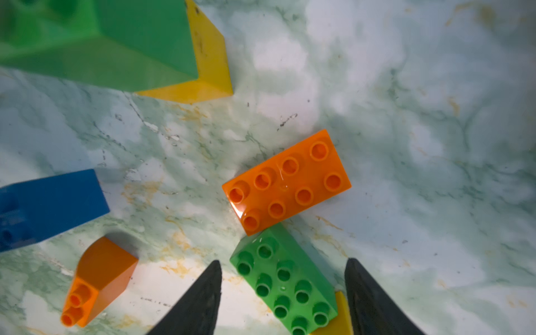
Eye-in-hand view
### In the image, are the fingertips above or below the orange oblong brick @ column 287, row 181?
below

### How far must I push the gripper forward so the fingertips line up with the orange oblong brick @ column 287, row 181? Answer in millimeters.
22

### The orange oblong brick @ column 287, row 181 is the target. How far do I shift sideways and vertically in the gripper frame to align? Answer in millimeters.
4 right; 36 up

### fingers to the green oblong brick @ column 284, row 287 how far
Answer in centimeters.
1.9

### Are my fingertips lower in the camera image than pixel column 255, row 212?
yes

